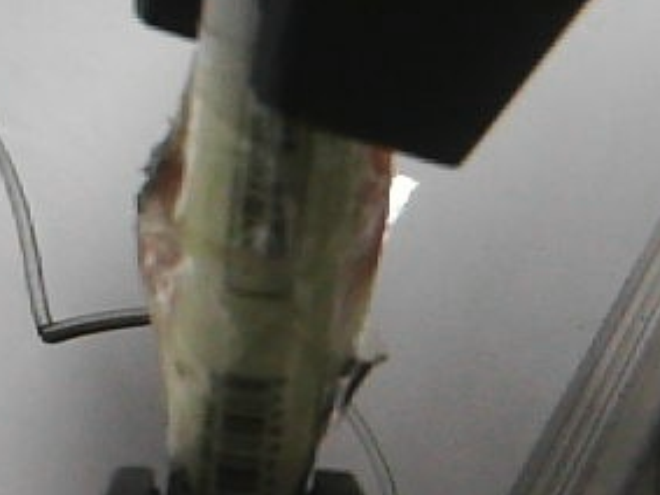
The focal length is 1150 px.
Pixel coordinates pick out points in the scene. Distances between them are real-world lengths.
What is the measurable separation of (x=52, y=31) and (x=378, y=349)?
88 mm

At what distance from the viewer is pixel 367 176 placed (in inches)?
4.11

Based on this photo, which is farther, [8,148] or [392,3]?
[8,148]

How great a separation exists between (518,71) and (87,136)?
14.2 cm

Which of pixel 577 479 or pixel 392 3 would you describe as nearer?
pixel 392 3

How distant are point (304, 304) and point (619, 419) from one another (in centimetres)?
15.1

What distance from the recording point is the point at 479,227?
25.3 centimetres

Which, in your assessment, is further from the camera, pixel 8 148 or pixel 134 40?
pixel 134 40

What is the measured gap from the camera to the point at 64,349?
0.196 metres

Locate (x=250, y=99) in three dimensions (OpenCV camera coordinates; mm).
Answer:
(-7, -13, 97)

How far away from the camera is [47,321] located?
196mm

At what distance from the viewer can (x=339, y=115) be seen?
9.4 cm

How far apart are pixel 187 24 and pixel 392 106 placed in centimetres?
2.8

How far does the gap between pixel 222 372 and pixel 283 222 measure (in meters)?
0.016

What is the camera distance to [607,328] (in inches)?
10.06

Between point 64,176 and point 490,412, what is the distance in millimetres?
96

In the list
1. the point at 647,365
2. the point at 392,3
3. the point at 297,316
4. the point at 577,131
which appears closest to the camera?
the point at 392,3

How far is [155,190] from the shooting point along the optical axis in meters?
0.113

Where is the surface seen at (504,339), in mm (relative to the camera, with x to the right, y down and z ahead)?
(36, 19, 244)

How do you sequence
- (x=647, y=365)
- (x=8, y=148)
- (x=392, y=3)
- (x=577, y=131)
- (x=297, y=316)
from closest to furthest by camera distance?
(x=392, y=3) → (x=297, y=316) → (x=8, y=148) → (x=647, y=365) → (x=577, y=131)

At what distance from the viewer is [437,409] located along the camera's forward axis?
0.228 metres

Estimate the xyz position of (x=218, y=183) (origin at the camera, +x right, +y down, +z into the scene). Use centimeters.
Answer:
(-1.0, -0.6, 10.2)

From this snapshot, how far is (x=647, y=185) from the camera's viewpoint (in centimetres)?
28.3
